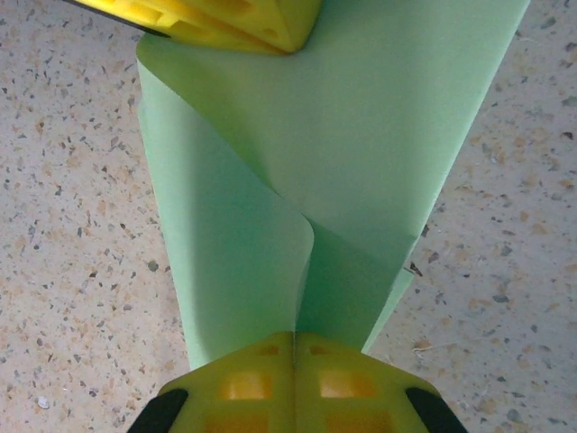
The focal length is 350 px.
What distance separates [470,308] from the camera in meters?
0.09

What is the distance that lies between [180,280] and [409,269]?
6.5 centimetres

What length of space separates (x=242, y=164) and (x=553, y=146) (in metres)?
0.08

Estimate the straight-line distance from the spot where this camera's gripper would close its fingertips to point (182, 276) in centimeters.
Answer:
3.9

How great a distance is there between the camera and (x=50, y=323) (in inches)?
4.71

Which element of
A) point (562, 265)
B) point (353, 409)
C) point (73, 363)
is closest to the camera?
point (353, 409)

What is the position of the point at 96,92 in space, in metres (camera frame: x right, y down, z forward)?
(-0.067, -0.044, 0.120)

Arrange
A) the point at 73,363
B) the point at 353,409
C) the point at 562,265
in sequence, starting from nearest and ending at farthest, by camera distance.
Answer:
the point at 353,409 < the point at 562,265 < the point at 73,363

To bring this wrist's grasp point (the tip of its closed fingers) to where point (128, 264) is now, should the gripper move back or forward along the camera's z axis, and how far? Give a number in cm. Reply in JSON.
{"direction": "forward", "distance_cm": 2.0}

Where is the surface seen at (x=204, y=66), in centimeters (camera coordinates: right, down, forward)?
(-2.5, -4.5, 10.4)

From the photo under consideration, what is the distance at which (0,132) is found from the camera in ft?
0.43

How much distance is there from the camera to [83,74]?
0.12m

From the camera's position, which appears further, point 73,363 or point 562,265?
point 73,363

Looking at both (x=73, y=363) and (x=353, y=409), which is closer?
(x=353, y=409)

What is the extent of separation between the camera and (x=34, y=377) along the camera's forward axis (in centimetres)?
12.0

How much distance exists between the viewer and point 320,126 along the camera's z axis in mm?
93

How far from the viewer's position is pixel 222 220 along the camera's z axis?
10.0 centimetres

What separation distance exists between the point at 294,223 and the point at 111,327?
0.07 m

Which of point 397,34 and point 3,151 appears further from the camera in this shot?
point 3,151

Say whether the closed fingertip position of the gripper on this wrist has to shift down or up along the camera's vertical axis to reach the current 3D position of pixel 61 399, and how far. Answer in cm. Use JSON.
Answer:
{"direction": "down", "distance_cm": 2.5}

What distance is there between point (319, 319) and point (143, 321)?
0.187 feet

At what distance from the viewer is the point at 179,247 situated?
10.4 cm

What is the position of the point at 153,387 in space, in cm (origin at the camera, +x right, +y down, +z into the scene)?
(-4.2, 5.2, 10.8)

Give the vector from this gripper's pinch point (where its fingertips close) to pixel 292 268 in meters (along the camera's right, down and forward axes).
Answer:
(-0.001, -0.022, 0.001)

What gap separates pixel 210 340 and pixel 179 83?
7.6 cm

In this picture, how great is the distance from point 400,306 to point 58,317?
0.11 metres

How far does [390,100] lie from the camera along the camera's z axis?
0.09 meters
